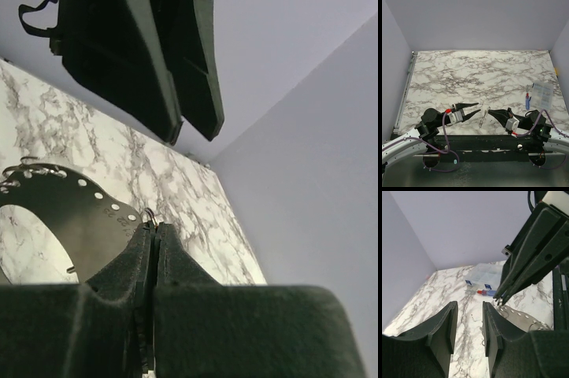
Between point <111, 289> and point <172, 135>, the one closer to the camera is point <111, 289>.
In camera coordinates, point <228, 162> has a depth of one hundred two centimetres.
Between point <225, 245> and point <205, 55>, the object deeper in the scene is point <225, 245>.
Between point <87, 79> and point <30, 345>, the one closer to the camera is point <30, 345>.
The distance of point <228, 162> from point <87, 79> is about eighty-seven centimetres.
